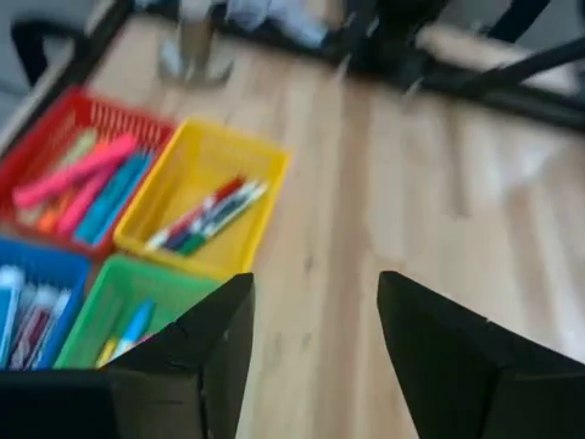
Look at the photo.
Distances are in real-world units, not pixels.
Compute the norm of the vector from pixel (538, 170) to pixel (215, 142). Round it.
approx. 0.45 meters
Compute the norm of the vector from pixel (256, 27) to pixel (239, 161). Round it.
approx. 0.26 meters
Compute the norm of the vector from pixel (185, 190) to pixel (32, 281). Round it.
approx. 0.16 meters
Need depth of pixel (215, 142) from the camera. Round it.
approx. 0.41 meters
